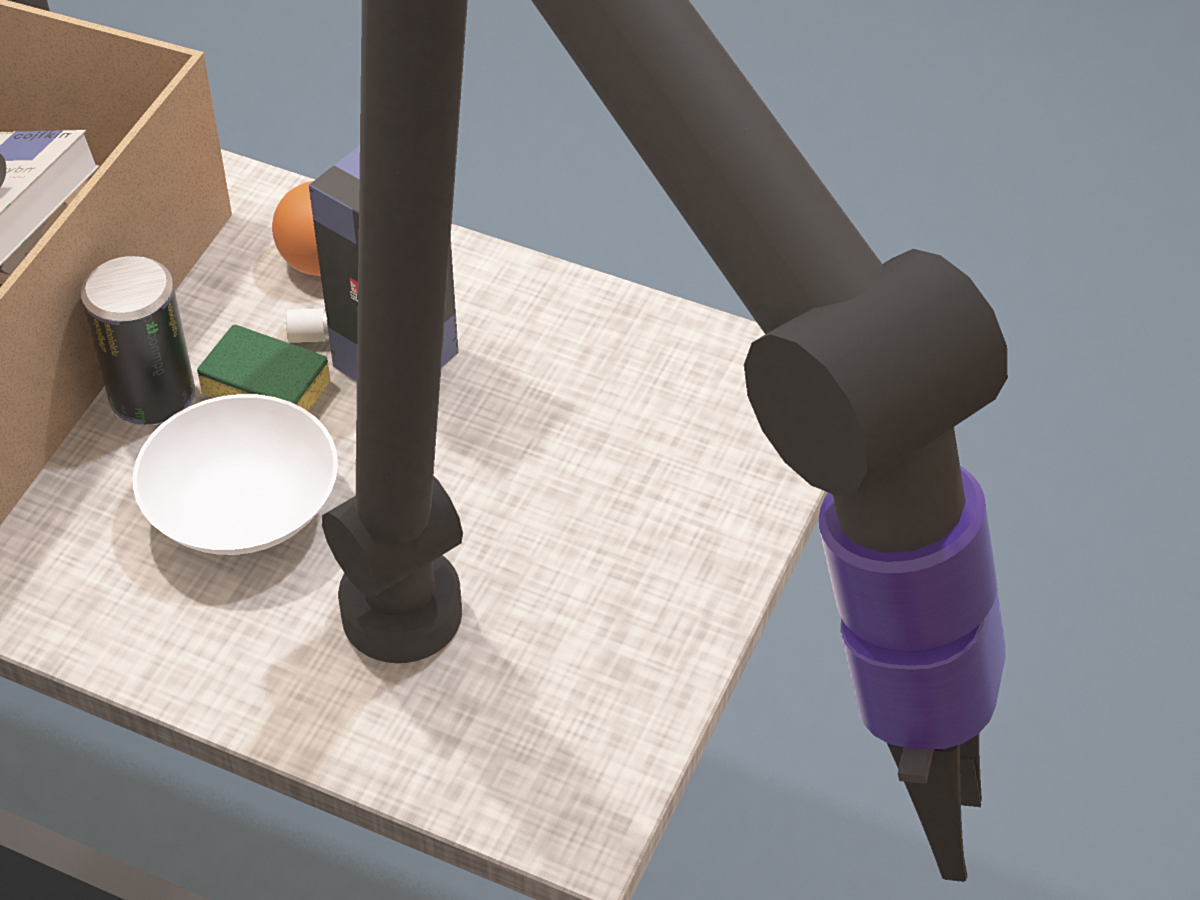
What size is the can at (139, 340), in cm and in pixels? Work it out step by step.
Actual size ≈ 13.2 cm
Opposite edges: (119, 258), (160, 423)
Size in pixels = √((160 - 119)² + (423 - 258)²) = 170 px
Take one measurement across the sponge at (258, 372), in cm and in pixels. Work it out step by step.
Actual size ≈ 9.1 cm
Opposite edges: (208, 355), (319, 394)
Size in pixels = √((319 - 208)² + (394 - 355)²) = 118 px
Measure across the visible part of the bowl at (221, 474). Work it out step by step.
Actual size ≈ 14.5 cm
Opposite edges: (133, 474), (335, 474)
Size in pixels = 335 - 133 = 202 px
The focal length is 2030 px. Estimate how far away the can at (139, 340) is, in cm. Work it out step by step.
Depth = focal length · actual size / size in pixels = 2030 · 13.2 / 170 = 157.6 cm
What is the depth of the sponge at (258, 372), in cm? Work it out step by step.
Depth = focal length · actual size / size in pixels = 2030 · 9.1 / 118 = 156.6 cm
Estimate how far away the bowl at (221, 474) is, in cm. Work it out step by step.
Depth = focal length · actual size / size in pixels = 2030 · 14.5 / 202 = 145.7 cm
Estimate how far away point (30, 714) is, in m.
2.24
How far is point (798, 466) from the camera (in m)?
0.74
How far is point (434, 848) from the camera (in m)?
1.33
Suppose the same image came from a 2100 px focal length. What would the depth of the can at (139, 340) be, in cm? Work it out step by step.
Depth = focal length · actual size / size in pixels = 2100 · 13.2 / 170 = 163.1 cm
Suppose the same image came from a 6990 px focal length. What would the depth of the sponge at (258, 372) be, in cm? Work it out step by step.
Depth = focal length · actual size / size in pixels = 6990 · 9.1 / 118 = 539.1 cm
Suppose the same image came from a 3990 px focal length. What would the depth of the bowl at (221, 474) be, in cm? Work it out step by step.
Depth = focal length · actual size / size in pixels = 3990 · 14.5 / 202 = 286.4 cm
